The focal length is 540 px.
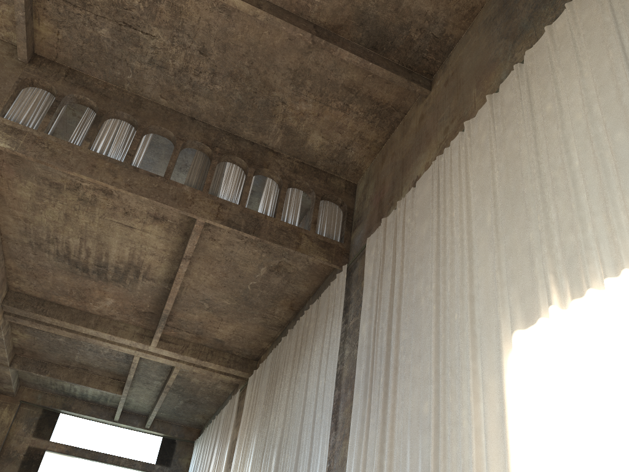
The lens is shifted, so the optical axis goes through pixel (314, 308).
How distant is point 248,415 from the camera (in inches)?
666

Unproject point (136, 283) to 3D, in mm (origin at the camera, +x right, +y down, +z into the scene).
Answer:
(-5084, -726, 15434)

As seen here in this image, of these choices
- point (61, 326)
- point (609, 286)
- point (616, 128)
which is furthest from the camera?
point (61, 326)

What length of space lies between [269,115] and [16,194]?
20.4ft

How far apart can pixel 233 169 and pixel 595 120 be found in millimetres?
8951

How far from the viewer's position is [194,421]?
25.3 meters

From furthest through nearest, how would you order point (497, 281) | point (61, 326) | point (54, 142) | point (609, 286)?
point (61, 326), point (54, 142), point (497, 281), point (609, 286)

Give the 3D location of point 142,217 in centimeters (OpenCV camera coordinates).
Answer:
(-409, -218, 1285)

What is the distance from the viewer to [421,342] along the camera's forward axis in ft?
26.1

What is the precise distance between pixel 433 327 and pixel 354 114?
6.68 m

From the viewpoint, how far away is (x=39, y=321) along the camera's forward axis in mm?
17226

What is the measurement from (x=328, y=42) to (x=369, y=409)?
7055 mm

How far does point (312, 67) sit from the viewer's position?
11421 mm

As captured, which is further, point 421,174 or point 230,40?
point 230,40

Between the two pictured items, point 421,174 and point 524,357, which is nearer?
point 524,357

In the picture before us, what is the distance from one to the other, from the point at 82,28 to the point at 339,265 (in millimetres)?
7394

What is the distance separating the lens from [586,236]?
5.44m

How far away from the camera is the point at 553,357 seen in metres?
5.37

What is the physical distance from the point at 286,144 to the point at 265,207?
5.56 ft

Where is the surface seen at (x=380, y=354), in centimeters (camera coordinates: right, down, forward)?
(112, 77, 915)

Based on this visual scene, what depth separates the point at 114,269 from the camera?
49.0 feet

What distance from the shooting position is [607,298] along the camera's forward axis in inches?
192

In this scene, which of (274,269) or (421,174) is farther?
(274,269)
